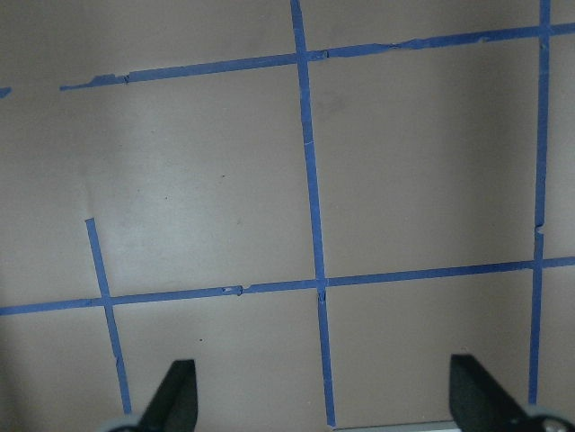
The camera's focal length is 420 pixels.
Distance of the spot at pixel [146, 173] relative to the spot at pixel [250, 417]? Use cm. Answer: approximately 31.5 cm
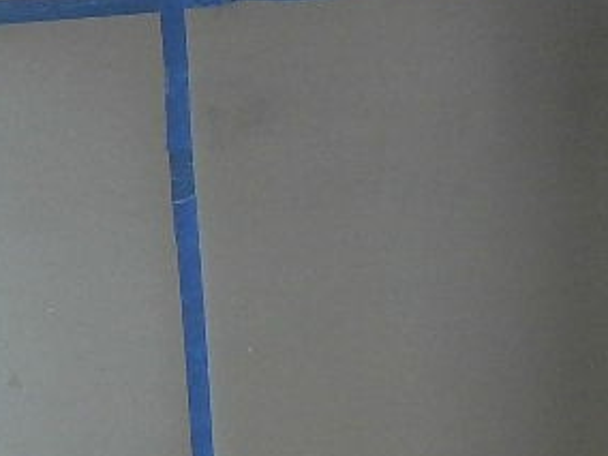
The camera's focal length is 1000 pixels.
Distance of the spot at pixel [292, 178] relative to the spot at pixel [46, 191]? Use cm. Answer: approximately 10.6 cm
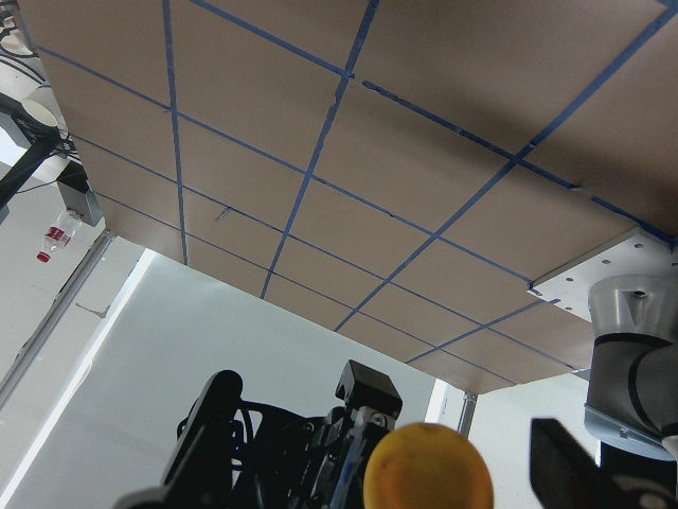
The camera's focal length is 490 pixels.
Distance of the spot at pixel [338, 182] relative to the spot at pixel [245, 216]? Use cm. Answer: approximately 30.1 cm
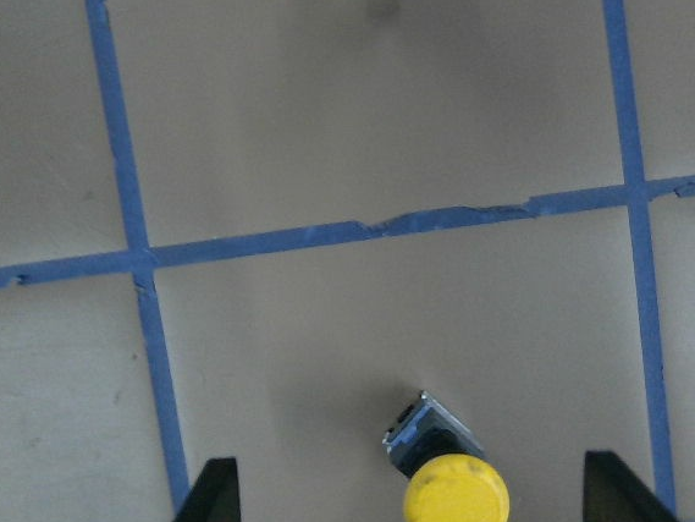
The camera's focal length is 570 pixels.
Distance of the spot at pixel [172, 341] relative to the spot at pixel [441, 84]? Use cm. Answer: approximately 17.5 cm
